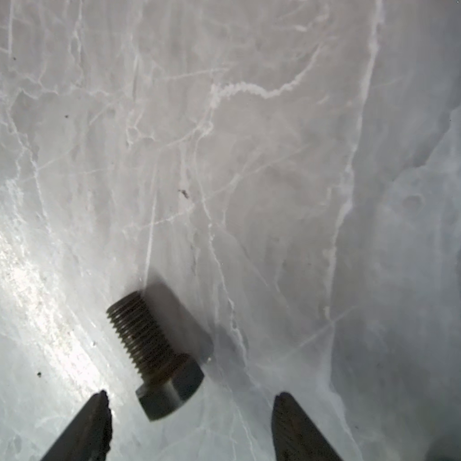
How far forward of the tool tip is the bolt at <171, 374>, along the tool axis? 11 millimetres
